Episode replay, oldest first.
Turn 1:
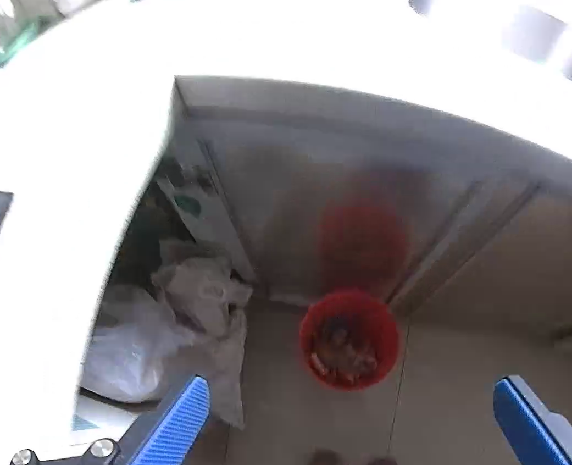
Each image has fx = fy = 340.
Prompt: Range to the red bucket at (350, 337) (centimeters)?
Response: Roughly 75.4 cm

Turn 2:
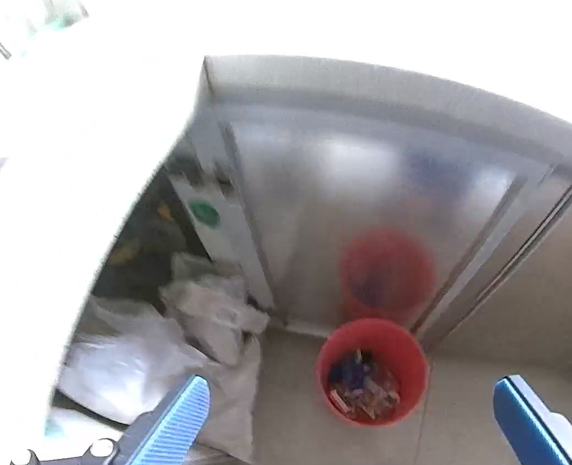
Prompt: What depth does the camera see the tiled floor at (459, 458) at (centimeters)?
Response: Roughly 58.2 cm

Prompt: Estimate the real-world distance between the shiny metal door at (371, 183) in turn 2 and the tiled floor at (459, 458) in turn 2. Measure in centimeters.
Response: Roughly 71.2 cm

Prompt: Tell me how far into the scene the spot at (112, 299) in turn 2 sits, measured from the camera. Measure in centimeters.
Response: Roughly 46.8 cm

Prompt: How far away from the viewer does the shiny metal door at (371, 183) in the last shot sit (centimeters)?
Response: Roughly 31.1 cm

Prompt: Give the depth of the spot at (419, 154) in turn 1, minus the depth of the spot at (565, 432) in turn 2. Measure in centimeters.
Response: 22.7 cm

